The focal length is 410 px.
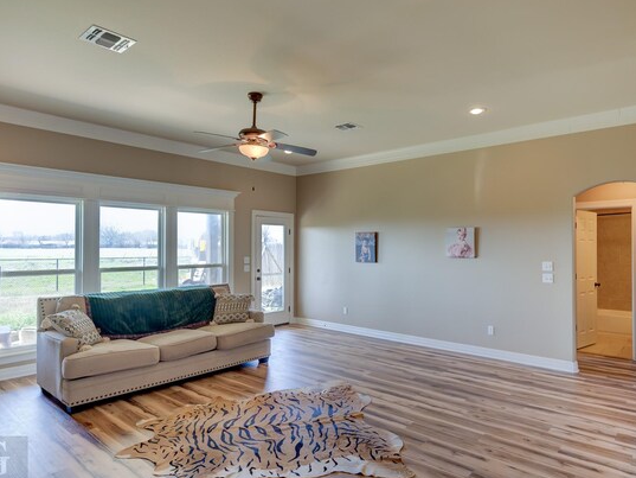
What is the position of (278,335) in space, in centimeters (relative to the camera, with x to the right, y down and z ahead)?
(-66, 164, 704)

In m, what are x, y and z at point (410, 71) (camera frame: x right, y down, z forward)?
(0.84, -1.50, 3.65)

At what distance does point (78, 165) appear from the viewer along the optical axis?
5422 millimetres

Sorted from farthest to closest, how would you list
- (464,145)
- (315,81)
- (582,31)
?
(464,145) → (315,81) → (582,31)

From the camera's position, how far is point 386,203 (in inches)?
267

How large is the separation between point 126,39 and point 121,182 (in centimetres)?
292

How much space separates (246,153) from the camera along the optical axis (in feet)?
13.4

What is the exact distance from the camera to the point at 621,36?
9.71 ft

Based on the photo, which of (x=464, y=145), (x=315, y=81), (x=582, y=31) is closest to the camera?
(x=582, y=31)

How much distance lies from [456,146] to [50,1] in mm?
4901

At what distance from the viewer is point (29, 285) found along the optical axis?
16.7 ft

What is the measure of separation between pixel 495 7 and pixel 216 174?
5.13 metres

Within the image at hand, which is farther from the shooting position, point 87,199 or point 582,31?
point 87,199

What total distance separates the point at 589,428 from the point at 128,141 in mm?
6258

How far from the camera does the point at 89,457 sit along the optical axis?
3043 millimetres

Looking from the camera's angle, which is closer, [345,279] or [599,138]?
[599,138]

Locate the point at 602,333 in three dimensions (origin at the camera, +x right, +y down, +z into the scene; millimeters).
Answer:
(5092, 1697, 7064)

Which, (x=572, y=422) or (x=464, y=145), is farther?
(x=464, y=145)

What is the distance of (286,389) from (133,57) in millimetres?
3441

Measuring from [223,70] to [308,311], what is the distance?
5156 mm

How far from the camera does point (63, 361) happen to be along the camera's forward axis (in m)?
3.84

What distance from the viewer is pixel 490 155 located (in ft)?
18.3

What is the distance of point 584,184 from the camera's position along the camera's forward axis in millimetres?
4798
